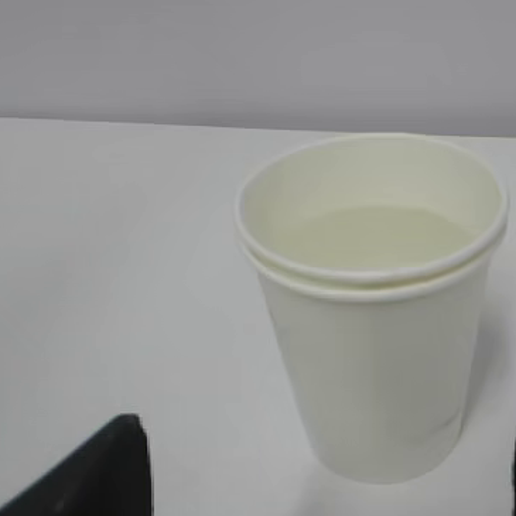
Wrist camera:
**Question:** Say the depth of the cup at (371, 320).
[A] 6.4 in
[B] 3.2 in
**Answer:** A

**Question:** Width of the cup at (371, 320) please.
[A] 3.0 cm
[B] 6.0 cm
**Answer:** B

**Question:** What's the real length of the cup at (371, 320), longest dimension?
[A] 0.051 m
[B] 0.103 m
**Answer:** B

